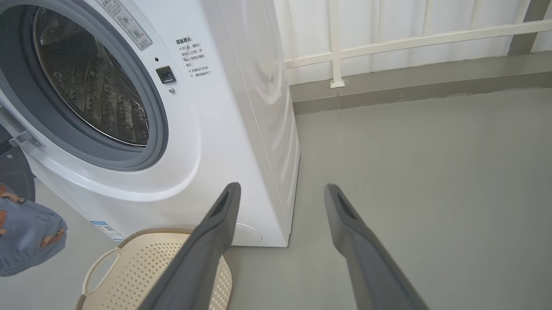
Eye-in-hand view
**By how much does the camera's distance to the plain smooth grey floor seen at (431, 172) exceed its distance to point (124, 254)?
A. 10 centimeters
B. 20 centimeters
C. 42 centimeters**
A. 10 centimeters

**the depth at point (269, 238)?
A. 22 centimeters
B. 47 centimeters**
B. 47 centimeters

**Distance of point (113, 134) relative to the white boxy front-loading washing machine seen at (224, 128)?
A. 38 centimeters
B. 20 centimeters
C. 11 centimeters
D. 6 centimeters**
A. 38 centimeters

